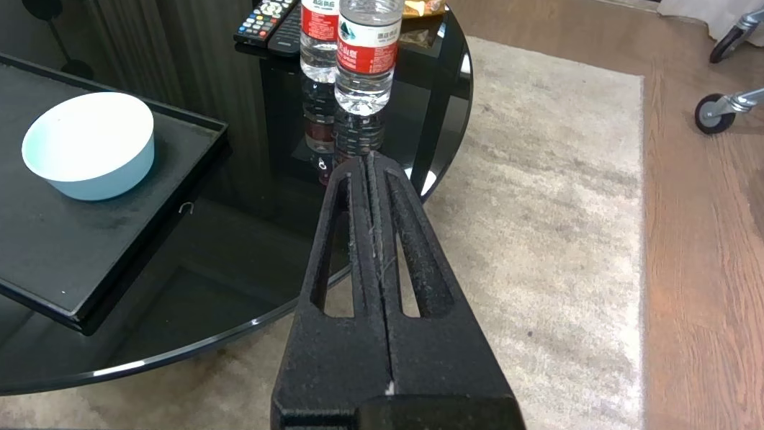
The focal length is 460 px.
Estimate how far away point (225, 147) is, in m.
0.50
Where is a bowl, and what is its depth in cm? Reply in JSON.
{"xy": [88, 141], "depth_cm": 48.2}
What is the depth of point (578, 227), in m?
0.97
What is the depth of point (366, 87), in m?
0.51
